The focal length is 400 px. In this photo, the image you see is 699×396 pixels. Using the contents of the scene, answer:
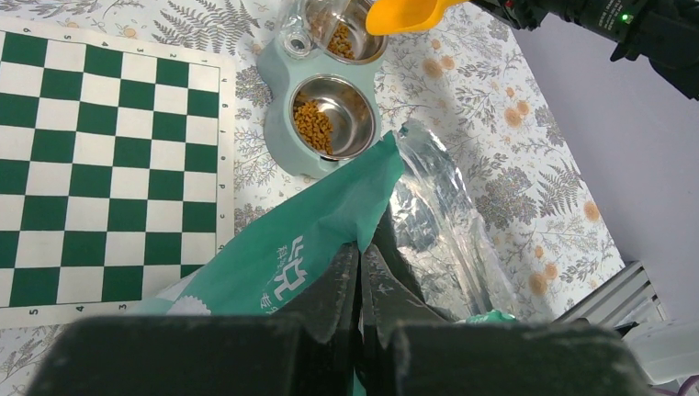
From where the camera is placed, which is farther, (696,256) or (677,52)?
(696,256)

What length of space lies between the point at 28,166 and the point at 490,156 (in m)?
0.64

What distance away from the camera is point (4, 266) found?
39.0 cm

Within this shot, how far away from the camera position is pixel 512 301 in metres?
0.60

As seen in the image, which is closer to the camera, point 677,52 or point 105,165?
point 677,52

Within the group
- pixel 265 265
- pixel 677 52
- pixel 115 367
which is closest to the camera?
pixel 115 367

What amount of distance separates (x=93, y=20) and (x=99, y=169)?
0.627 feet

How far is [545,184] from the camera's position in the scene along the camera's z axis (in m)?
0.71

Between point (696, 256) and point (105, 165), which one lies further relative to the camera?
point (696, 256)

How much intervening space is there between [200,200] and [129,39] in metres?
0.22

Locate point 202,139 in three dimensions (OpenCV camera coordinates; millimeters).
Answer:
(-181, -73, 496)

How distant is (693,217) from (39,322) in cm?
93.7

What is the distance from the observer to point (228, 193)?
19.27 inches

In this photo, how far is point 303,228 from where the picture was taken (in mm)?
184

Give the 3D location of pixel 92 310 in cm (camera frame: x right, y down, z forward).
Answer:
(-26.1, 11.4, 40.6)

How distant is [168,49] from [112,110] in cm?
10.9

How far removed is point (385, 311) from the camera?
0.08 m

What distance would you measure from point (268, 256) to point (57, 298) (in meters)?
0.34

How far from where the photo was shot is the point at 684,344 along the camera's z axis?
7.59 inches

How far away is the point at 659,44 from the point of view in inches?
12.85

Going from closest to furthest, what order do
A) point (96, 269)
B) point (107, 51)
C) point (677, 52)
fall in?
point (677, 52) → point (96, 269) → point (107, 51)

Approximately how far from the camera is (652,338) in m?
0.20

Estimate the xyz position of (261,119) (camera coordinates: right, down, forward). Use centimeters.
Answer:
(-11.7, -10.4, 53.4)
